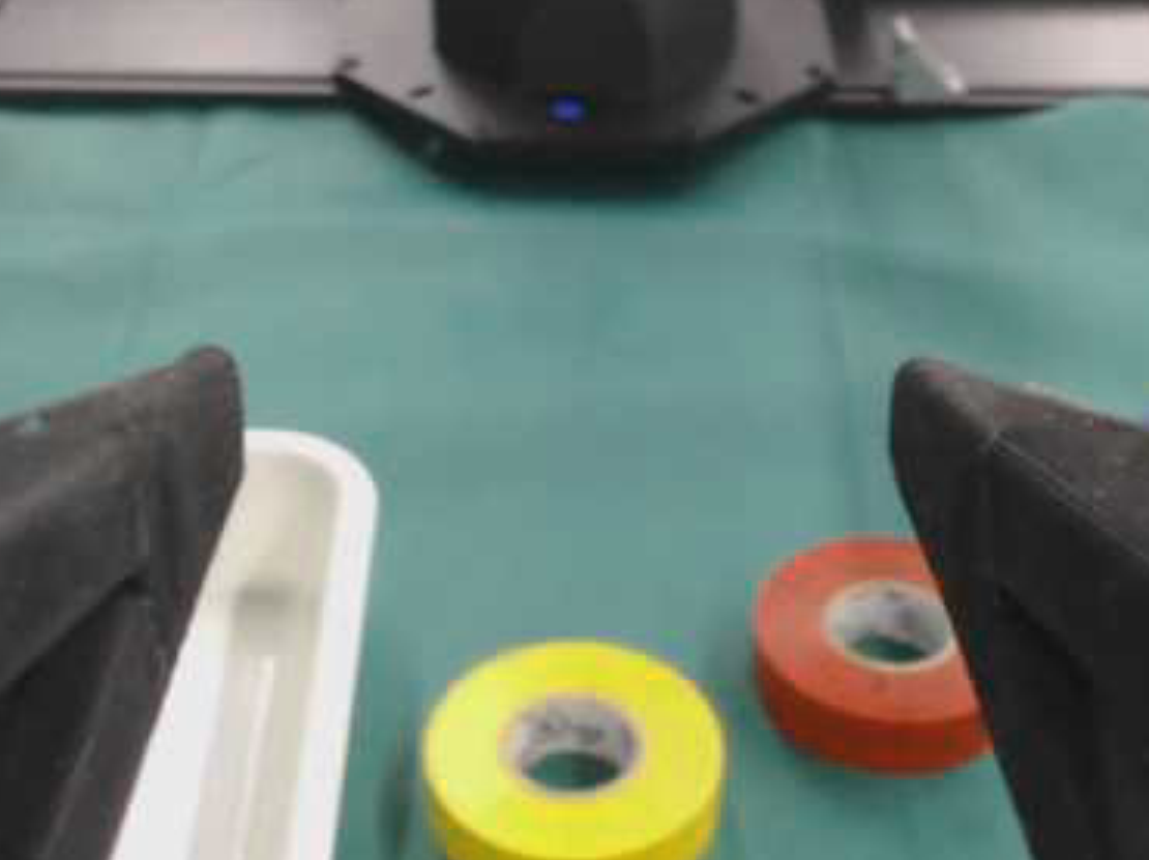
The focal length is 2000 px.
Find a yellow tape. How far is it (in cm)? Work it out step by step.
Position in the image: (551, 718)
Opposite edges: (426, 776), (722, 776)
Size in pixels = 722 − 426 = 296 px
Physical size ≈ 7.3 cm
Depth = focal length × physical size / size in pixels = 2000 × 7.3 / 296 = 49.3 cm
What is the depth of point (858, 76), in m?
0.85
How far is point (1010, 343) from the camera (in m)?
0.70
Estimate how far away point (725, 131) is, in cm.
77.5
